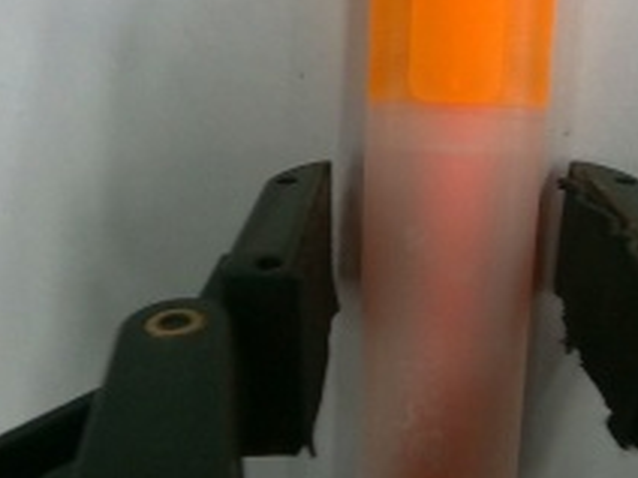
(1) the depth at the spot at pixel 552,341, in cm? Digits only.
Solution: 11.1
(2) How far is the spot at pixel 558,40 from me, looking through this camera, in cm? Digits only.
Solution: 9.9
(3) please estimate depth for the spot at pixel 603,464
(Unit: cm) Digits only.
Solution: 11.5
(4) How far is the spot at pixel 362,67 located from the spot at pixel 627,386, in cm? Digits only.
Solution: 6.4
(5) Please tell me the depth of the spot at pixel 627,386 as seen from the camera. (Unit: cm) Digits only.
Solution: 7.1
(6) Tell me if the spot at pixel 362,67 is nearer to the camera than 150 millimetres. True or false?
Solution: True.
